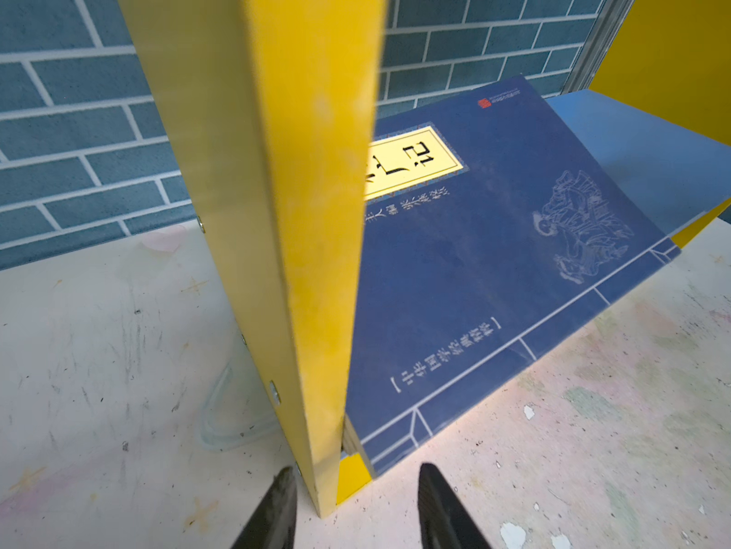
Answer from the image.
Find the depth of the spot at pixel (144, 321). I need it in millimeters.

Estimated at 312 mm.

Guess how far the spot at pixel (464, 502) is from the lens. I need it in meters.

0.232 m or so.

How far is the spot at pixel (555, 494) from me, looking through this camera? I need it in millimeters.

Estimated at 242 mm.

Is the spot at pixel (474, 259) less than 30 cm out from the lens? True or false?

True.

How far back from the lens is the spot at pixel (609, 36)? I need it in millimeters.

Roughly 654 mm from the viewpoint.

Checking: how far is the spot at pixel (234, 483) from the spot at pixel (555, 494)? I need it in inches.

They're about 10.2 in apart.

